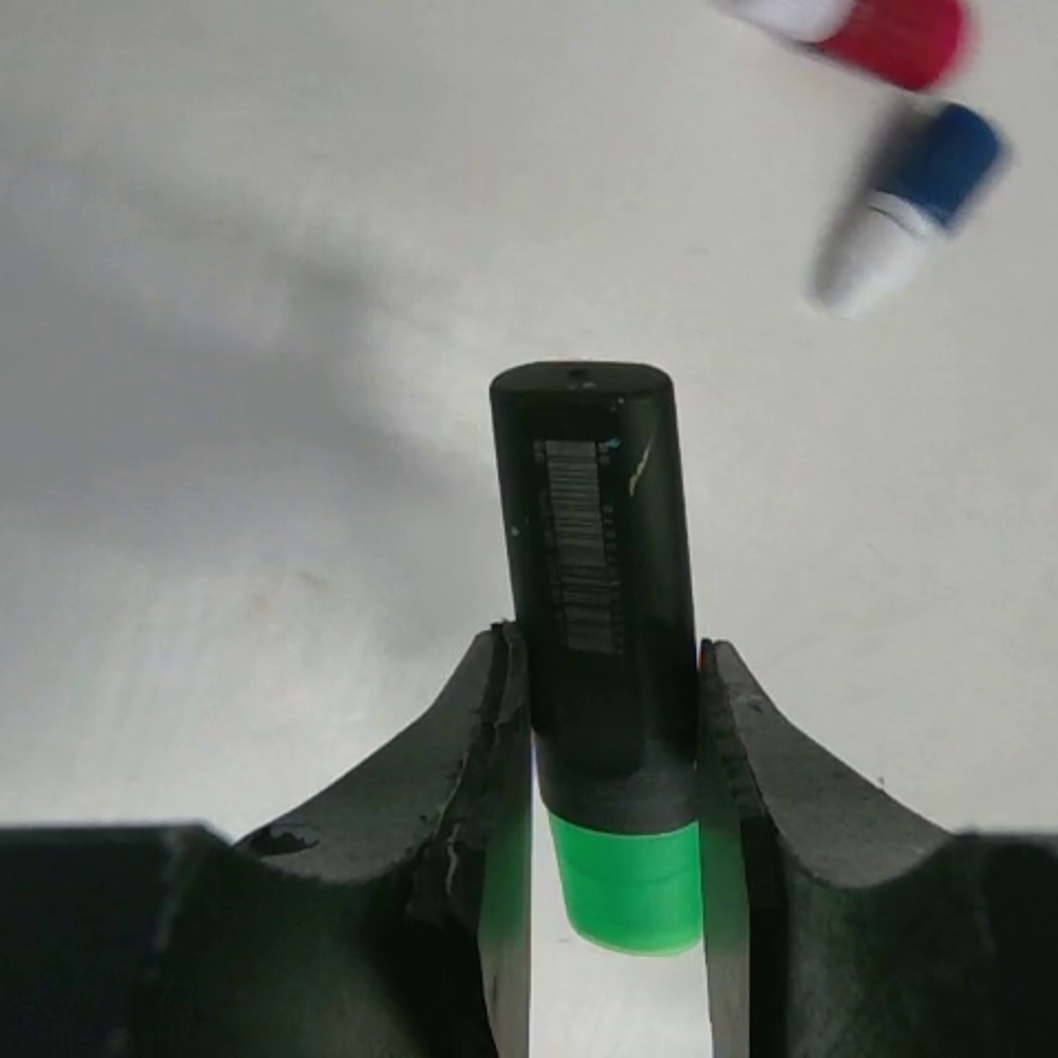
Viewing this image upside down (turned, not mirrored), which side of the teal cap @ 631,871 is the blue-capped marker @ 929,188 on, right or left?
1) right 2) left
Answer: 2) left
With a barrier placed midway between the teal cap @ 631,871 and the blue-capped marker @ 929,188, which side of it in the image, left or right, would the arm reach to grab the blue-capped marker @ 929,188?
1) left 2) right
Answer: 2) right
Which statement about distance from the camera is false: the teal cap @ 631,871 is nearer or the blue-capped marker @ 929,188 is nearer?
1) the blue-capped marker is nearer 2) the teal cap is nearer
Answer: 1) the blue-capped marker is nearer
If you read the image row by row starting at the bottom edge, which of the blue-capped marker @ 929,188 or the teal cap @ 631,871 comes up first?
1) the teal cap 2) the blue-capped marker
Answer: 1) the teal cap
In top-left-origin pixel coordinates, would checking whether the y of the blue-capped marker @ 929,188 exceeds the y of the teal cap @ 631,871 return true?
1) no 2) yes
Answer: 1) no
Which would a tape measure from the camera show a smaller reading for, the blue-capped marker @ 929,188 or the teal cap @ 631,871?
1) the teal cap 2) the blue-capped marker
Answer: 1) the teal cap
